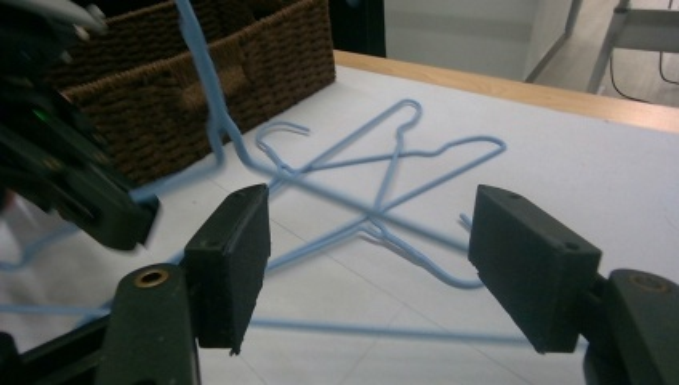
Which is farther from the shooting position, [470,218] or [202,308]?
[470,218]

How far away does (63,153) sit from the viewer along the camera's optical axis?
0.612 feet

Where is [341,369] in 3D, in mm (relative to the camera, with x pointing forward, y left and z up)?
(203, -2, -104)

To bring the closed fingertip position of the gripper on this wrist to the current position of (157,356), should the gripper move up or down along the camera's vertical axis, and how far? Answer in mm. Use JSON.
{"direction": "down", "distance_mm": 16}

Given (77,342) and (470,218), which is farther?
(470,218)

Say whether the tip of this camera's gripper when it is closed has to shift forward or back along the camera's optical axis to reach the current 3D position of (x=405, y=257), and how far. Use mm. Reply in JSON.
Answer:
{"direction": "forward", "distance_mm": 147}

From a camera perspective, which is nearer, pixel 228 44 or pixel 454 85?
pixel 228 44

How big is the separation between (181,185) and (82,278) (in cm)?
12.1

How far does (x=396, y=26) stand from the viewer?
73.67 inches

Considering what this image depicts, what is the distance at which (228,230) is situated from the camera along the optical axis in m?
0.075

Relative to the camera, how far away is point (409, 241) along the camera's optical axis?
27.0cm

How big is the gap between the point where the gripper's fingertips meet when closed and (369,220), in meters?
0.181

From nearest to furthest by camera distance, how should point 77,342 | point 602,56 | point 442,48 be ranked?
point 77,342 → point 602,56 → point 442,48

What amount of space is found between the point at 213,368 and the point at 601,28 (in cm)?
289.5

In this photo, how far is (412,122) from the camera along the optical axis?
0.398 meters

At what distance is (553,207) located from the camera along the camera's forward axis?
276 mm

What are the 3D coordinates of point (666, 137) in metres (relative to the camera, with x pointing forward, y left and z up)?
(0.323, -0.306, 0.051)

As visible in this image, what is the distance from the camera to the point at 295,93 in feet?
1.521

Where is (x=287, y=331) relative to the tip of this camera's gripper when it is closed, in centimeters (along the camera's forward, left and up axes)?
(11.3, 4.2, -8.4)

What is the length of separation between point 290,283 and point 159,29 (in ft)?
1.643

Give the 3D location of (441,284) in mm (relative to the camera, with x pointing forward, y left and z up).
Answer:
(237, -70, -63)

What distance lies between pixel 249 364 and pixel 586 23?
296.1cm

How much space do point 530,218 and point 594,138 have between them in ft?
1.082

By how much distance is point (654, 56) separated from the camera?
5.958ft

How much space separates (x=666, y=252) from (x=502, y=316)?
0.413 feet

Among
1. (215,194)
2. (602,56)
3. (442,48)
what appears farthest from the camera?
(442,48)

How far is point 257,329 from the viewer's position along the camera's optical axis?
0.752ft
